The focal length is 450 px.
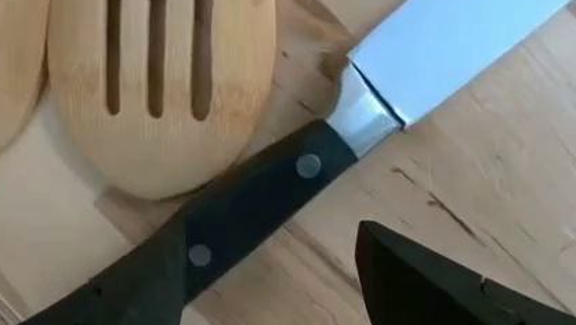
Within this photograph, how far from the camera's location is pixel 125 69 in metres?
0.13

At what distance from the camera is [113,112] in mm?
130

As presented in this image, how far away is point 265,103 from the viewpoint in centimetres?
12.9

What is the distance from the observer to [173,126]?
128 millimetres

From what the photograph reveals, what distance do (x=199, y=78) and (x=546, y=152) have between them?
9.9 centimetres

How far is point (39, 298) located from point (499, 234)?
14.4cm

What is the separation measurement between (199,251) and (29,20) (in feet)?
0.27

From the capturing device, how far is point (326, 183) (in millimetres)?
121

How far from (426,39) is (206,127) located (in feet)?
0.21

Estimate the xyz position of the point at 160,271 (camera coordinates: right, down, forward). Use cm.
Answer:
(-2.3, 2.0, 7.8)

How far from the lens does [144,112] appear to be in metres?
0.13

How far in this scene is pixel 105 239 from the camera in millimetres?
136

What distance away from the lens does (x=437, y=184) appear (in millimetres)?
134

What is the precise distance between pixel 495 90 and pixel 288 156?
2.39 inches

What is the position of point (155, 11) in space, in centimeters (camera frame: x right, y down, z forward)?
(-3.8, -4.4, 12.5)

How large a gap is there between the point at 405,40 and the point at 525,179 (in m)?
0.05

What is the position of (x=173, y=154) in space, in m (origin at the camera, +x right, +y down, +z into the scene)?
(-0.034, -0.003, 0.131)

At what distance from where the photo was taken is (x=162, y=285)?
7.9 centimetres
